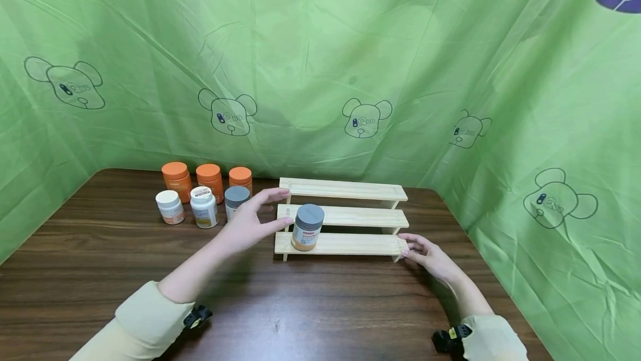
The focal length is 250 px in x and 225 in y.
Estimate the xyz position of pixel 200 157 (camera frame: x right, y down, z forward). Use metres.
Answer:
(-0.309, -0.065, 0.630)

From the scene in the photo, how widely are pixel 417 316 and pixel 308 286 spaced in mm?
218

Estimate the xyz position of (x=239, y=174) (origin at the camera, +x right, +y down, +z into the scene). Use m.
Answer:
(-0.189, -0.015, 0.569)

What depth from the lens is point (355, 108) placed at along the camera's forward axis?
1.873 feet

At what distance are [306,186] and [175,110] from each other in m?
0.343

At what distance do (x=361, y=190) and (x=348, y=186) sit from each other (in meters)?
0.030

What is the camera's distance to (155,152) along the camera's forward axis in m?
0.610

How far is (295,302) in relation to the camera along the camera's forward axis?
465mm

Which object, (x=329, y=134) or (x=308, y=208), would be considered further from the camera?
(x=329, y=134)

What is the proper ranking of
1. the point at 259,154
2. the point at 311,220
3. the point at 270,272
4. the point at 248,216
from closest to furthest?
the point at 248,216 → the point at 311,220 → the point at 270,272 → the point at 259,154

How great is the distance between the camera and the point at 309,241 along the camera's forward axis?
1.577 feet

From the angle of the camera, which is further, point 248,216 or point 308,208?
point 308,208

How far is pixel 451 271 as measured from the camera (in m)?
0.476

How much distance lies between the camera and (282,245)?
0.507m

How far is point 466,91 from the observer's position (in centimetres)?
60.1

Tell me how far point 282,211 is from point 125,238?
1.084ft

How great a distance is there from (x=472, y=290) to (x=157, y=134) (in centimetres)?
75.4

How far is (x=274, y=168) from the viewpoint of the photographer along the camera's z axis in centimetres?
67.9

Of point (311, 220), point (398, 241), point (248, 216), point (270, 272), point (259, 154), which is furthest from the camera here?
point (259, 154)

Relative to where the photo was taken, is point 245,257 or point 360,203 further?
point 360,203

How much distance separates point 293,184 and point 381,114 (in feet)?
0.924

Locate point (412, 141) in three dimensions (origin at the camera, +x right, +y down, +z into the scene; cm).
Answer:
(25.4, -11.8, 68.3)

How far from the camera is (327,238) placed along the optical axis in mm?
547
